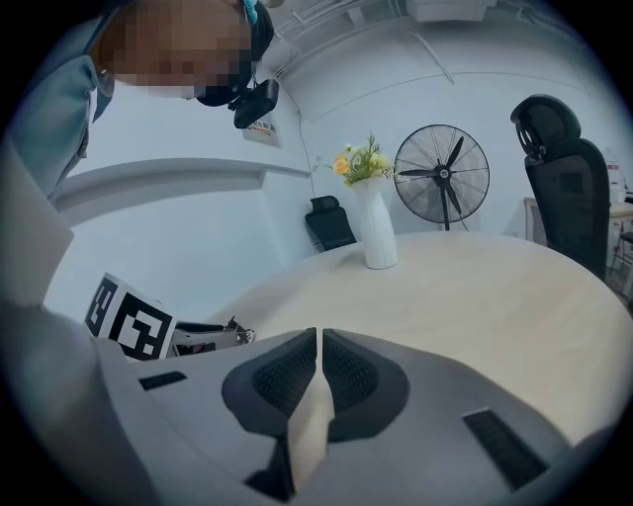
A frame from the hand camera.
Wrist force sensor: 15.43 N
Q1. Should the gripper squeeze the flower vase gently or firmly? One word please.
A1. Gently

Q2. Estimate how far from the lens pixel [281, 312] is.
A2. 0.33 metres

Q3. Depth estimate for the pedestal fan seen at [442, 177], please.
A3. 0.88 metres

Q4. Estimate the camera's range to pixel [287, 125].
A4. 1.33 metres

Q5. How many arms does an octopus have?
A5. An octopus has eight arms.

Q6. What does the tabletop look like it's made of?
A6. Light wood or wood laminate

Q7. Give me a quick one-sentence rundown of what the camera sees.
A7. A gripper points at a round pale table with a white vase of flowers on it, with a black fan and office chairs behind and a person with a blurred face leaning in at the upper left.

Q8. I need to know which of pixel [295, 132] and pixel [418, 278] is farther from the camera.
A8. pixel [295, 132]

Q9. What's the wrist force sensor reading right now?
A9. The wrist force sensor reads 15.43 N.

